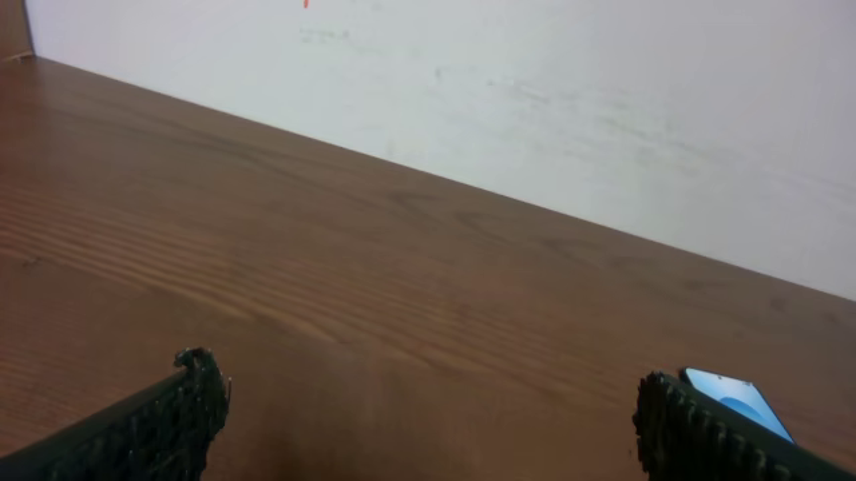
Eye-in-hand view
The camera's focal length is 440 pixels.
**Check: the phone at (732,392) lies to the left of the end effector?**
nope

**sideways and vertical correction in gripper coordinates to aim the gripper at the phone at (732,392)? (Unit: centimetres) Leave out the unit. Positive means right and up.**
(26.7, -21.6)

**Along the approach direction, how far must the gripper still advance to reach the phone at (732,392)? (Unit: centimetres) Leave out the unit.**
21.4

